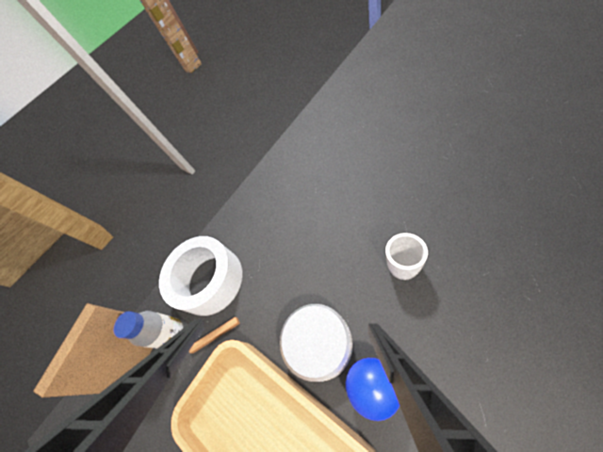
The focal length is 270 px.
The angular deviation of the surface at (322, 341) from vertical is 90 degrees.
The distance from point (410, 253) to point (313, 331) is 16.4 cm.
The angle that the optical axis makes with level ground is 58 degrees.
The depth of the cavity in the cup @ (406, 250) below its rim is 4.7 cm.
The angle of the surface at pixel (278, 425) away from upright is 90 degrees.
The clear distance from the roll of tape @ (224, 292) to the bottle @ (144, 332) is 1.5 cm.
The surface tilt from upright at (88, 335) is 0 degrees.
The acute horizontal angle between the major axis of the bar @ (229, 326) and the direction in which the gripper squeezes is 30 degrees.
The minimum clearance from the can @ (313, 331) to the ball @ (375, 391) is 0.8 cm.
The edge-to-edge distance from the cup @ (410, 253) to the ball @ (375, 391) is 10.1 cm.
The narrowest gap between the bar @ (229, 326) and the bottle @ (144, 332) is 1.4 cm.
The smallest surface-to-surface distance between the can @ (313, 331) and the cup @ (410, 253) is 8.6 cm.
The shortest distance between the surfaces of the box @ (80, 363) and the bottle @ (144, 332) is 0.7 cm.
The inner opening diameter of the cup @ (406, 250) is 4.0 cm.
